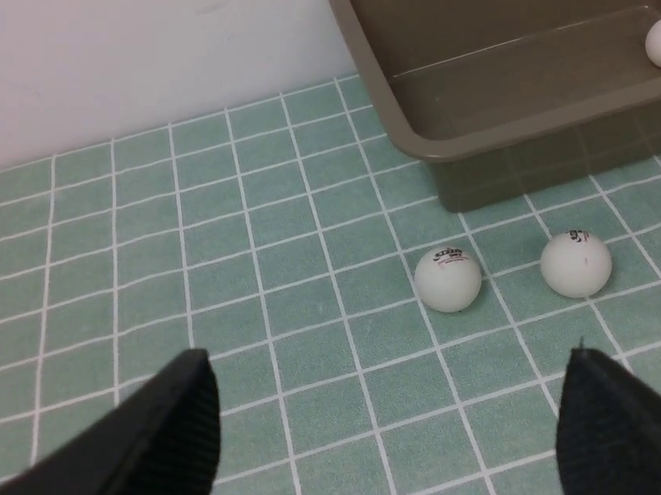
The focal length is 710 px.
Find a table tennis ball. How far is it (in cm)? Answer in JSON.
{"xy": [577, 254], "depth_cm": 40.6}
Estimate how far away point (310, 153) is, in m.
0.551
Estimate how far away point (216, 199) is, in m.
0.530
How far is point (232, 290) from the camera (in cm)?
47.1
